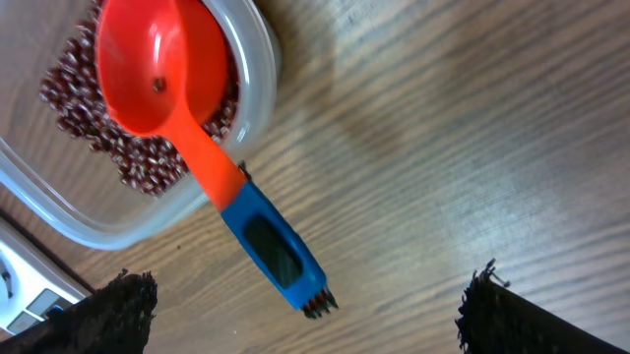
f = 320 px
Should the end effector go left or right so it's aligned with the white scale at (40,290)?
left
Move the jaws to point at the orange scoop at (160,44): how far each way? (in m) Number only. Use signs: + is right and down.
-0.070, -0.065
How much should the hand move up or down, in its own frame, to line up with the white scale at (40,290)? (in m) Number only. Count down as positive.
0.159
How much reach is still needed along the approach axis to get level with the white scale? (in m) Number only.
0.160
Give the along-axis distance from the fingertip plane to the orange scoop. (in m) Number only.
0.086
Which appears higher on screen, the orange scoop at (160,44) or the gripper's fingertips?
the orange scoop at (160,44)
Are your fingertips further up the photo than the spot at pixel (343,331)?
yes
